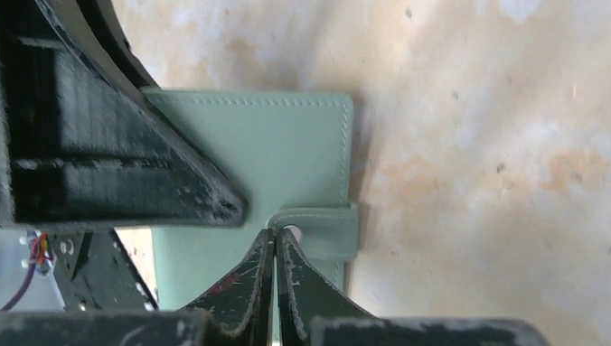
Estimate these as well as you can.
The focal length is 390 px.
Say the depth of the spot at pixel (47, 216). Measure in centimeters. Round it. ~13cm
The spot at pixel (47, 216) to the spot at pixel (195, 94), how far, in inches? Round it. ~3in
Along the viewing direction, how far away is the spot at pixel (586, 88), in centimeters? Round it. ~11cm
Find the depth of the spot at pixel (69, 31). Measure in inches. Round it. ~5in
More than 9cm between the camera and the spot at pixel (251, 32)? yes
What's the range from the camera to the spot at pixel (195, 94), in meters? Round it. ~0.14m
